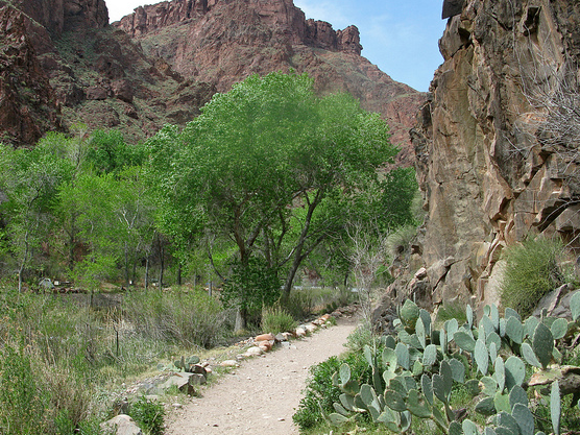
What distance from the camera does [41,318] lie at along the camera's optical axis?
7.21 metres

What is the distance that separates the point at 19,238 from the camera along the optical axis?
25483 mm

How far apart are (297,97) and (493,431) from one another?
1401cm

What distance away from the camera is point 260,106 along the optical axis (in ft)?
47.8

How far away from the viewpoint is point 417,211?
19.6 meters

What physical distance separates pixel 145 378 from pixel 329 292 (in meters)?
17.5

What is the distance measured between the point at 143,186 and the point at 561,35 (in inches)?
879

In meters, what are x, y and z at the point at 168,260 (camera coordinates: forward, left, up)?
(33.27, 9.00, -3.17)

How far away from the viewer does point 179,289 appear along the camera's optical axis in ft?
36.5

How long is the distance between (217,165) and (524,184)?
8.43m

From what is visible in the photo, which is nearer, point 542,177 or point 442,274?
point 542,177

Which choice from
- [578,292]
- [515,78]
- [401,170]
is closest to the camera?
[578,292]

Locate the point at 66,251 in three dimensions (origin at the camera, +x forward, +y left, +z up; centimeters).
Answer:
(3245, 1612, -249)

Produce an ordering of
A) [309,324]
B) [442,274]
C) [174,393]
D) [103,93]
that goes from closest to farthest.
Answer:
[174,393] → [442,274] → [309,324] → [103,93]

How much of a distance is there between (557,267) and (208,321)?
7.37 meters

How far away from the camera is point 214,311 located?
10852 mm

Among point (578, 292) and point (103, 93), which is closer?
point (578, 292)

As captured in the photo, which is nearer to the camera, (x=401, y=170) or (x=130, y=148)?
(x=401, y=170)

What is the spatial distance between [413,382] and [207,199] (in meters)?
10.9

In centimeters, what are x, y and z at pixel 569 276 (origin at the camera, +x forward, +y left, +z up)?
(600, -376, -80)

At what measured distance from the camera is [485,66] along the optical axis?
839cm

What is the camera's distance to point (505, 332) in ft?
13.4

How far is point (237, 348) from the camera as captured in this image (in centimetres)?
993
